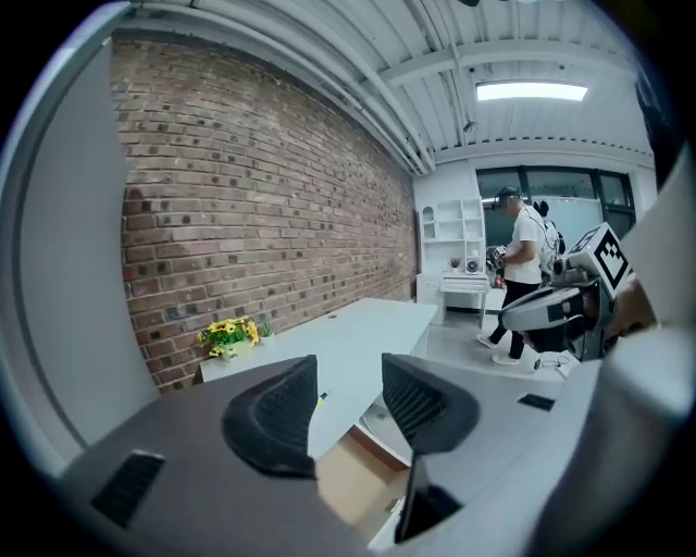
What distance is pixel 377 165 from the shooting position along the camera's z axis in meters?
1.577

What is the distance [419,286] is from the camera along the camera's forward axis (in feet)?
7.492

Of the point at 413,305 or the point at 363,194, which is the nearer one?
the point at 413,305

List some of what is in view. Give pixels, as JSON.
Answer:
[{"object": "drawer", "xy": [351, 479]}, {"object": "person", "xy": [523, 272]}]

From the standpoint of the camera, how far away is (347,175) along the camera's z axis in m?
1.180

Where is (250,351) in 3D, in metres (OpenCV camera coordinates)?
(-0.414, 0.314, 0.600)

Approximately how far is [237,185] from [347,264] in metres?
0.853

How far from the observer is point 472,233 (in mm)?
2056

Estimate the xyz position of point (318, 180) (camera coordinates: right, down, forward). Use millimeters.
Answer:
(-194, -635, 956)

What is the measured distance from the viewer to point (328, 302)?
1.079 m

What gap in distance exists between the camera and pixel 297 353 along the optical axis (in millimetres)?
607

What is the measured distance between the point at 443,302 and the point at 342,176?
6.666ft

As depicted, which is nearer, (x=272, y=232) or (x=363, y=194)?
(x=272, y=232)

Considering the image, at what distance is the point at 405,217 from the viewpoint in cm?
222.0

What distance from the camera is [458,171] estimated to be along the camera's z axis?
2.142m

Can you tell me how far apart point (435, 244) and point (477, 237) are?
0.668 meters

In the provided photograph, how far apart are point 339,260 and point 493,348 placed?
1918 millimetres

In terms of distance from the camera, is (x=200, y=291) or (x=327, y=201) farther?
(x=327, y=201)
